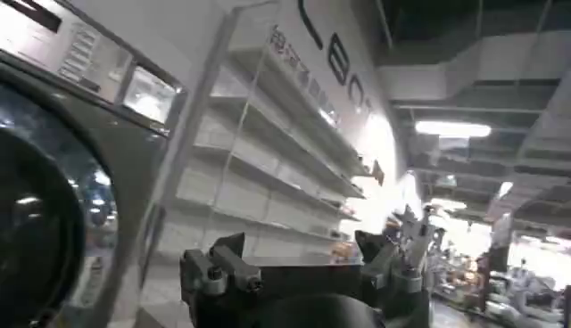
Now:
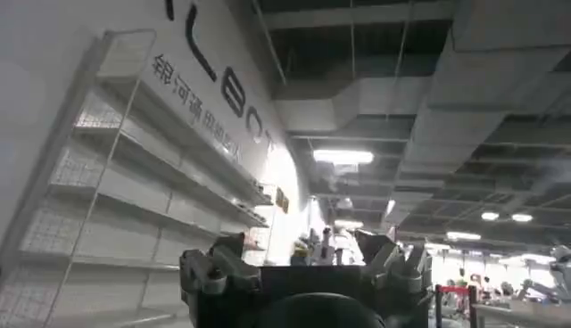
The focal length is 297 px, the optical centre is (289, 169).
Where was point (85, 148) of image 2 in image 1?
[217, 115]
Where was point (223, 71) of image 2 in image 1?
[329, 38]
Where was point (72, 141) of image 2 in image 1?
[209, 109]
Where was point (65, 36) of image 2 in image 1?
[204, 15]
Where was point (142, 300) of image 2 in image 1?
[254, 250]
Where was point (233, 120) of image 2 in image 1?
[336, 89]
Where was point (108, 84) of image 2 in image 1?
[235, 57]
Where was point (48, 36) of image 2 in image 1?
[193, 17]
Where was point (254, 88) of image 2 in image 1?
[359, 55]
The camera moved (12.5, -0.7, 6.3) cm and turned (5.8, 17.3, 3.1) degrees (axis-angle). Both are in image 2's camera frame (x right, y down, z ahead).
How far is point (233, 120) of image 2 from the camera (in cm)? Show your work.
Match in image 1: (336, 89)
Lens distortion: small
With the camera's turn undone = (336, 89) rotated by (-5.8, -17.3, -3.1) degrees = (242, 121)
Parallax in x = 242 − 233 = 9 px, too small to triangulate
Depth by eye ≈ 401.7 cm
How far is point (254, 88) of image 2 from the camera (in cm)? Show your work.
Match in image 1: (359, 55)
Lens distortion: small
With the camera's turn undone = (359, 55) rotated by (-5.8, -17.3, -3.1) degrees = (262, 89)
Parallax in x = 262 − 254 = 8 px, too small to triangulate
Depth by eye ≈ 475.1 cm
